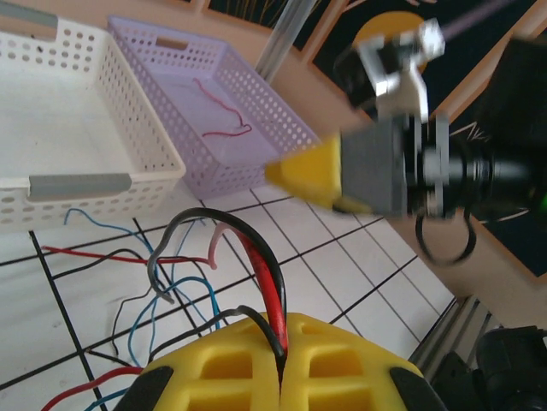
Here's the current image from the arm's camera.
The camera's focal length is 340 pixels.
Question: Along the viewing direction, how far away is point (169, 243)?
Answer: 39.1 cm.

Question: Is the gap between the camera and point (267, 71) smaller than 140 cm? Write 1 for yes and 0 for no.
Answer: 1

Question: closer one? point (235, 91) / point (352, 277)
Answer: Point (352, 277).

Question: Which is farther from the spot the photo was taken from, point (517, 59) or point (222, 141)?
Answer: Point (222, 141).

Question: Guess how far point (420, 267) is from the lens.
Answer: 64.8 cm.

